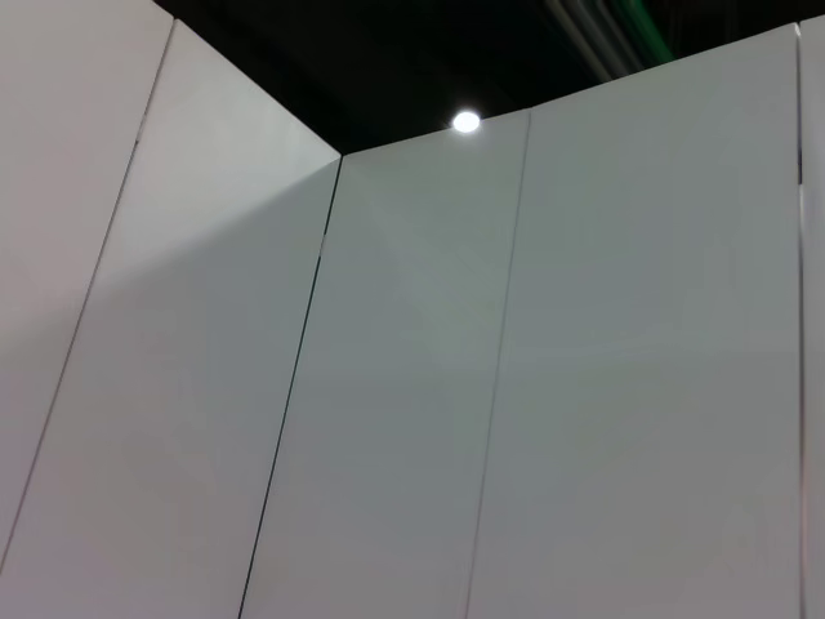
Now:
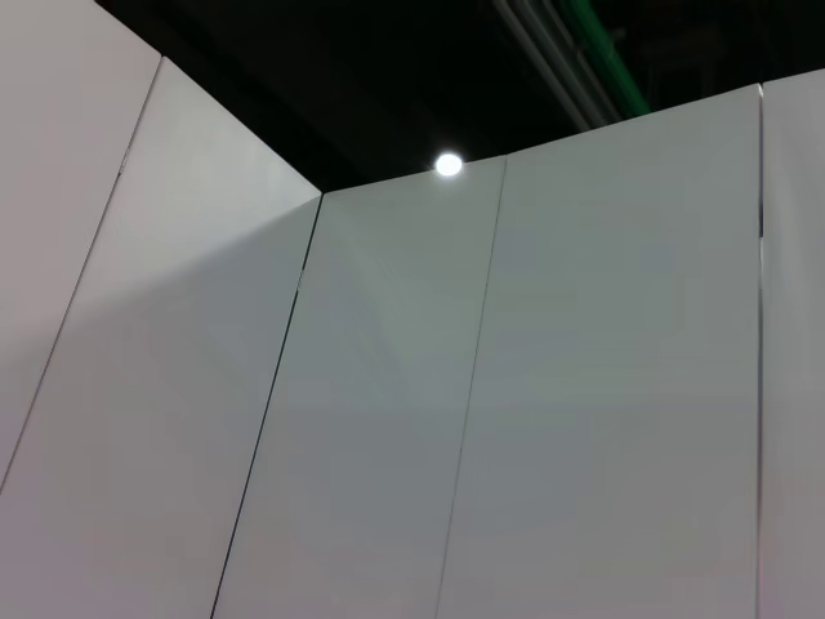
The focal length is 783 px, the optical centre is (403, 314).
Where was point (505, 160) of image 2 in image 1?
[529, 115]
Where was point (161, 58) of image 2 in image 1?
[174, 21]
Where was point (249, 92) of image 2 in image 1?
[261, 54]
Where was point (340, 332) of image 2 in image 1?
[365, 297]
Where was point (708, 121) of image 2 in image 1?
[741, 66]
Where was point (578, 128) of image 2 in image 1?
[598, 78]
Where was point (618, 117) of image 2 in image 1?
[640, 66]
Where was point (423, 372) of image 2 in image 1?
[450, 335]
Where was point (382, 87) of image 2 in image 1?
[396, 43]
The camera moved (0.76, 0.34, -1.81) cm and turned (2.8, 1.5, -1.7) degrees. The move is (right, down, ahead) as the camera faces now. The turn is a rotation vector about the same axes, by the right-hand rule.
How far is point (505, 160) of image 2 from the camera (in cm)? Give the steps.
Same point in image 1: (529, 115)
Lens distortion: small
Without the rotation = (529, 115) rotated by (-2.8, -1.5, 1.7) degrees = (512, 159)
Disparity in x = 512 - 505 = 7 px, too small to triangulate
Estimated depth: about 127.5 cm
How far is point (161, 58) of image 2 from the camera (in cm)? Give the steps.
Same point in image 1: (174, 21)
Lens distortion: small
Without the rotation = (174, 21) rotated by (-2.8, -1.5, 1.7) degrees = (164, 55)
Disparity in x = 164 - 161 = 3 px, too small to triangulate
Estimated depth: about 122.8 cm
